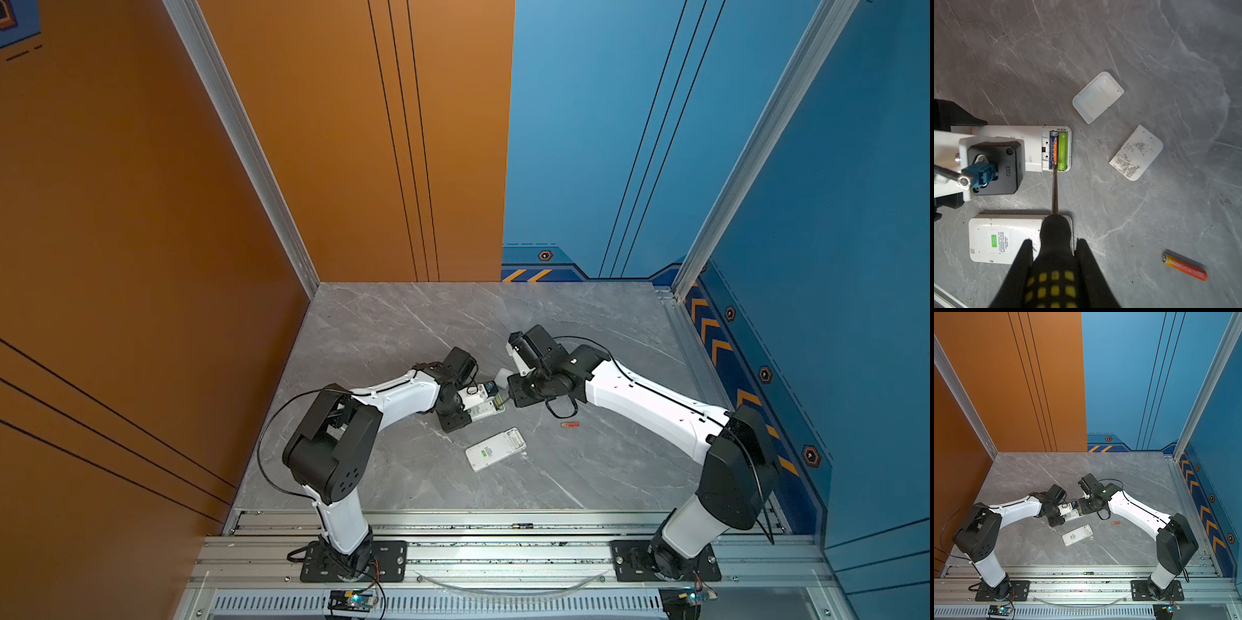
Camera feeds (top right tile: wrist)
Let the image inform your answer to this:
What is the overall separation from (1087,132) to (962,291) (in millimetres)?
278

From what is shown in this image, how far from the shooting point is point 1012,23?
220mm

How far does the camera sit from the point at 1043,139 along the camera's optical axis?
204mm

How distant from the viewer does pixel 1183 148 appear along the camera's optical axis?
22.5 cm

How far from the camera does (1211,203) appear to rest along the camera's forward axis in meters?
0.23

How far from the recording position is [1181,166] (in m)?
0.23

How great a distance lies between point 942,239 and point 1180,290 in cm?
32.1

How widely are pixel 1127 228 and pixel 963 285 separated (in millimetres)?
245

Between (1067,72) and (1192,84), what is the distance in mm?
147

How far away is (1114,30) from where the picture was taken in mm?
223

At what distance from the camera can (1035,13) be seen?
221 millimetres

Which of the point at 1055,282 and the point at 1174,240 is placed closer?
the point at 1055,282

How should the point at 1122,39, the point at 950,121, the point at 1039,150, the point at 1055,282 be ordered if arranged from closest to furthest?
the point at 1055,282 → the point at 950,121 → the point at 1039,150 → the point at 1122,39

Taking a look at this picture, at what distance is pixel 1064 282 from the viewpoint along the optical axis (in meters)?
0.06

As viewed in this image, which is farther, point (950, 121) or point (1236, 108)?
point (1236, 108)

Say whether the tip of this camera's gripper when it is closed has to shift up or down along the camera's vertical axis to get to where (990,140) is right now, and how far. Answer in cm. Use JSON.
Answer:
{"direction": "up", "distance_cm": 5.6}

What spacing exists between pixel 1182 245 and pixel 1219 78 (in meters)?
0.18

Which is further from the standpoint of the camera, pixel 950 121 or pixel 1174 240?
pixel 1174 240

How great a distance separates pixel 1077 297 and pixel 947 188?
0.11 metres

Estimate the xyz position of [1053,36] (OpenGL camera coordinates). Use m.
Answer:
(-0.047, 0.146, -0.221)

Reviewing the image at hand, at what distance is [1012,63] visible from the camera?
22.1 cm

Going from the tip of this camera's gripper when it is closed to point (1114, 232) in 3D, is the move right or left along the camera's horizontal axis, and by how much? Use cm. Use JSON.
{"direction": "right", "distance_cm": 5.0}

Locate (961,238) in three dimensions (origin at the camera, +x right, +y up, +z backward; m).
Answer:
(-0.184, -0.116, -0.224)

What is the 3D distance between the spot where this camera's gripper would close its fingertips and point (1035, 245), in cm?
13.7

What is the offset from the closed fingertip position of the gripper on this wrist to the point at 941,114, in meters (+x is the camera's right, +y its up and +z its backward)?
(-0.107, 0.080, -0.034)

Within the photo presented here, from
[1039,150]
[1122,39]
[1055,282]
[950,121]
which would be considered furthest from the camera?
[1122,39]

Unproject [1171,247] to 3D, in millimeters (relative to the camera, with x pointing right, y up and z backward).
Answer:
(93, -101, -227)
